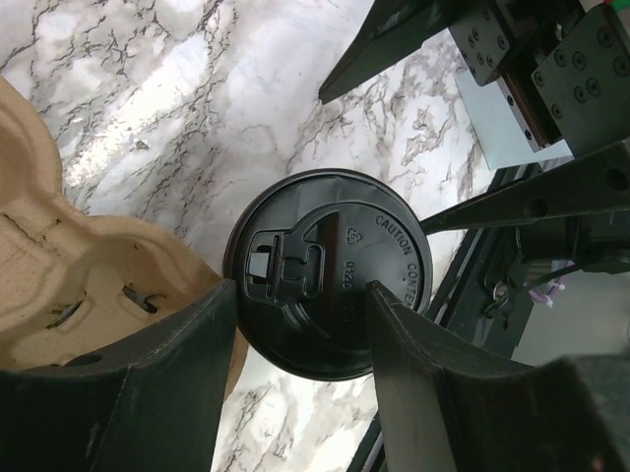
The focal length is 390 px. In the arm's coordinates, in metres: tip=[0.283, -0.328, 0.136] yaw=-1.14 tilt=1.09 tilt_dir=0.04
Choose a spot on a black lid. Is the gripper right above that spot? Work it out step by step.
Black lid: pixel (329, 231)
Going straight down, the gripper lands at: (301, 289)
Gap right in the image ≈ 0.010 m
Gap up in the image ≈ 0.023 m
Image right, in the arm's axes = (cos(yaw), sin(yaw)) = (cos(-1.14), sin(-1.14)) = (0.418, -0.909)
Image up, in the arm's axes = (-sin(yaw), cos(yaw)) = (0.909, 0.418)
Move = gap right × image right + gap up × image up = 0.010 × (0.418, -0.909) + 0.023 × (0.909, 0.418) = (0.025, 0.001) m
Goal = tip + move = (0.283, -0.328) + (0.025, 0.001) = (0.308, -0.327) m
Length of the move = √(0.025² + 0.001²) = 0.025 m
Lined up (within 0.02 m)? 0.025 ≥ 0.02, so no
